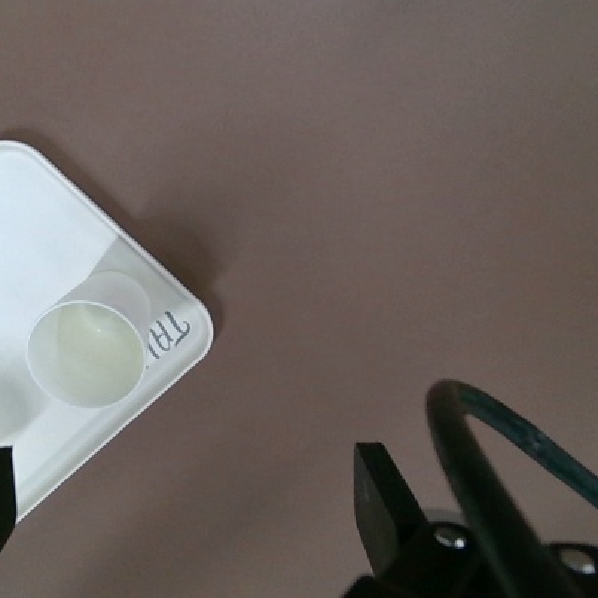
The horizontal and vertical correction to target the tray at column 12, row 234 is 14.1 cm left and 3.6 cm up.
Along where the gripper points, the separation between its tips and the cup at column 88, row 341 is 24.4 cm.
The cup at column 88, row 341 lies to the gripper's left.
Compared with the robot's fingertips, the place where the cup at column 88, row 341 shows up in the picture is higher.
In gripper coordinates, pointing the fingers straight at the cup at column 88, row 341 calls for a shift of 8.2 cm left and 3.9 cm down.
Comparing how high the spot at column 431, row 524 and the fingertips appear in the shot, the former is lower.
